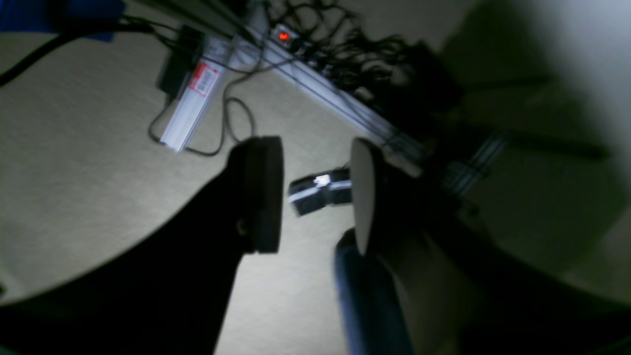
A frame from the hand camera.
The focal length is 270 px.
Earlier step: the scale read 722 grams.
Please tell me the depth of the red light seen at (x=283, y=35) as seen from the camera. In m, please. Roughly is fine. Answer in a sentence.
The depth is 0.68 m.
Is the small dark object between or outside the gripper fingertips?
Between
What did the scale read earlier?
722 grams
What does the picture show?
A dim, tilted view past two dark gripper fingers shows a small dark object on a pale surface, with a white strip and tangled cables beyond it.
